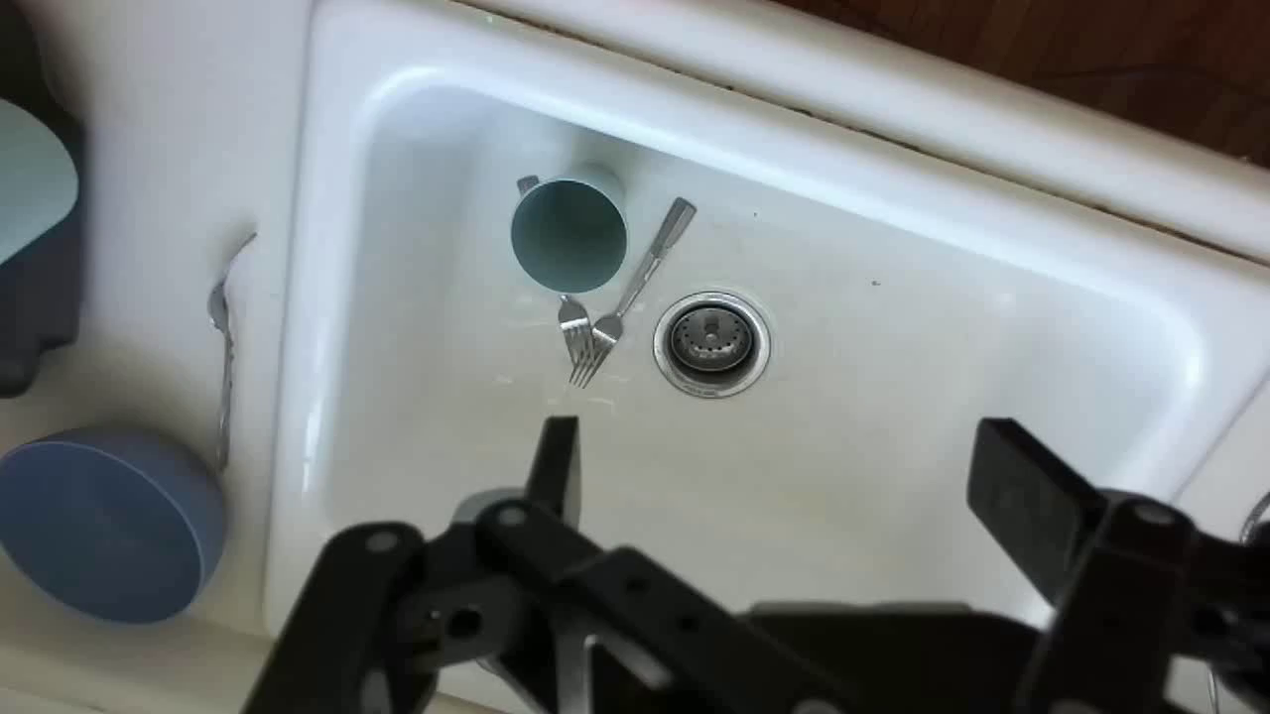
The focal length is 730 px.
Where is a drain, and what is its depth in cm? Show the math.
Location: (710, 343)
Endpoints: (654, 344), (768, 344)
Apparent size = 768 - 654 = 114 px
True size: about 8.6 cm
Depth = focal length * true size / apparent size = 730 * 8.6 / 114 = 55.1 cm
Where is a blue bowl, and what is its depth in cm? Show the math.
Location: (110, 527)
Endpoints: (113, 425), (113, 621)
Apparent size = 621 - 425 = 196 px
True size: about 16.5 cm
Depth = focal length * true size / apparent size = 730 * 16.5 / 196 = 61.5 cm
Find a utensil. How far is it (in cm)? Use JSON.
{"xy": [226, 348], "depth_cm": 54.6}
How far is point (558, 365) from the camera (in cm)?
57.2
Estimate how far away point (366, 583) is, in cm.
9.9
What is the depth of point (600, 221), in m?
0.49
